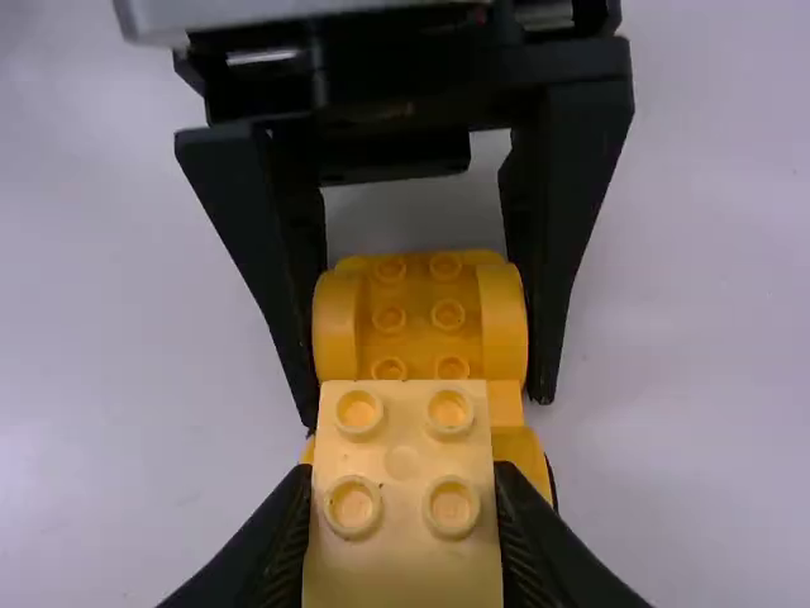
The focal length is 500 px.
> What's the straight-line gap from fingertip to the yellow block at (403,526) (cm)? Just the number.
1.2
